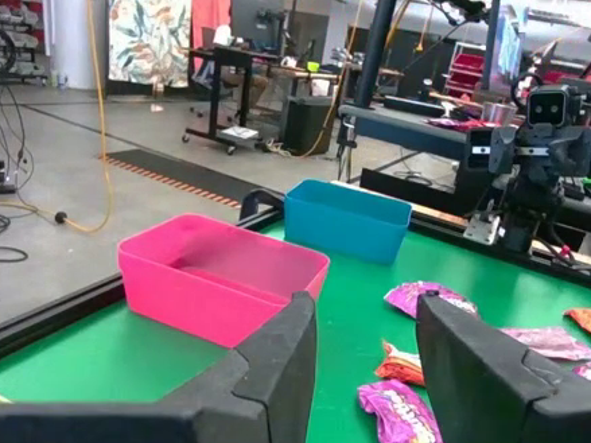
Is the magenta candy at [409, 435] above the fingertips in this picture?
No.
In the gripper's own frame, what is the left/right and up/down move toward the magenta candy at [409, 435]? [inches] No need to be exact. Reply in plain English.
The in-plane displacement from the gripper axis to the magenta candy at [409, 435] amounts to 2 in right and 8 in down.
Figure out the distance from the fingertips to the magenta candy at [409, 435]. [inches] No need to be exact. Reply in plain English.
The separation between the fingertips and the magenta candy at [409, 435] measures 10 in.
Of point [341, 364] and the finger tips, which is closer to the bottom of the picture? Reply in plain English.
Point [341, 364] is nearer the bottom of the picture than the finger tips.
